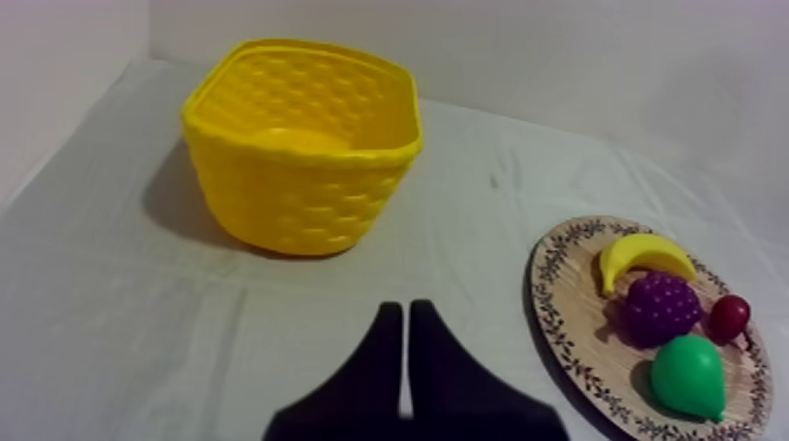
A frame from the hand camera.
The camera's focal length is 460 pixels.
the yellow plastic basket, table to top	0.11 metres
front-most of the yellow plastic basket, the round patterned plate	the round patterned plate
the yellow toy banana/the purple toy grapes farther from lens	the yellow toy banana
